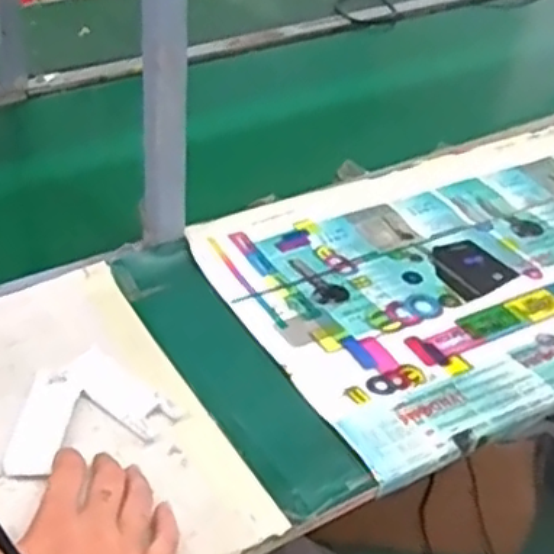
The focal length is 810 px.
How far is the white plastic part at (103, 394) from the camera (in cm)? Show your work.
Endpoints: (1, 464), (179, 408)
Real size ~ 14.5 cm
Size in the image = sqrt((179 - 1)**2 + (464 - 408)**2) = 187 px
Distance = focal length * real size / size in the image = 810 * 14.5 / 187 = 62.8 cm
